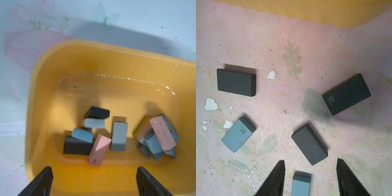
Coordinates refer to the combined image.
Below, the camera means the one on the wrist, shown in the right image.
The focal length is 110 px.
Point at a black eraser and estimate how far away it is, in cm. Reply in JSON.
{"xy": [309, 146], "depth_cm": 13.4}
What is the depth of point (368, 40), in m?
0.111
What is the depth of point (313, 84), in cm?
12.8
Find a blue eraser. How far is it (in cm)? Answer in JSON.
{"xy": [301, 184], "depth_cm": 14.7}
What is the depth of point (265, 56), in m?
0.129
